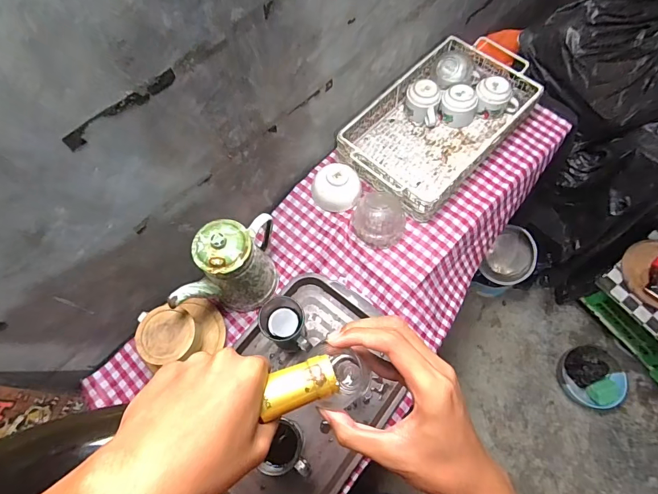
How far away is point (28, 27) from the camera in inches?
13.07

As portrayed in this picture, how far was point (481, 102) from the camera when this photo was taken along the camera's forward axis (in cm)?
87.4

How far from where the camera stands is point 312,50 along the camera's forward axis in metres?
0.63

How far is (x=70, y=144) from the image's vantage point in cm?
43.2

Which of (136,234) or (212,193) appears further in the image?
(212,193)

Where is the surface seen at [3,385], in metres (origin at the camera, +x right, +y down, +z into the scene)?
(-0.495, 0.211, 0.572)

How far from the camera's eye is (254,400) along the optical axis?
0.780ft

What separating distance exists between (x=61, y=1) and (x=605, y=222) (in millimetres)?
1172

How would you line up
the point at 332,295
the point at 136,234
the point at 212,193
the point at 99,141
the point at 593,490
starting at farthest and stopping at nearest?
the point at 593,490
the point at 332,295
the point at 212,193
the point at 136,234
the point at 99,141

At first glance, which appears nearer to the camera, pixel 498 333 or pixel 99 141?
pixel 99 141

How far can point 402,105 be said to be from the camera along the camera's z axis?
0.93m

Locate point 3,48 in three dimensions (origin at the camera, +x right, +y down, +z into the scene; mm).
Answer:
(-284, -173, 329)

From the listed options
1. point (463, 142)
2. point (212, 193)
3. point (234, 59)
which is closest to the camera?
point (234, 59)

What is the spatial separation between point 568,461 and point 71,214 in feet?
5.28

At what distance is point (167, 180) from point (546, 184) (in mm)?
1022

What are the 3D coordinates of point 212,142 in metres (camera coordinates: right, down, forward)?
(-0.184, -0.165, 0.596)

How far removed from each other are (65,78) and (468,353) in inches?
57.43

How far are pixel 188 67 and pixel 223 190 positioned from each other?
0.26 m

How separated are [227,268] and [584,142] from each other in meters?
0.95

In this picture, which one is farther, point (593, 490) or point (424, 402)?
point (593, 490)

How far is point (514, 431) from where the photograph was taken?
133.4 centimetres

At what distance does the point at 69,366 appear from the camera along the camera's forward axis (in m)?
0.69

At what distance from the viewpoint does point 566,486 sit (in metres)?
1.27
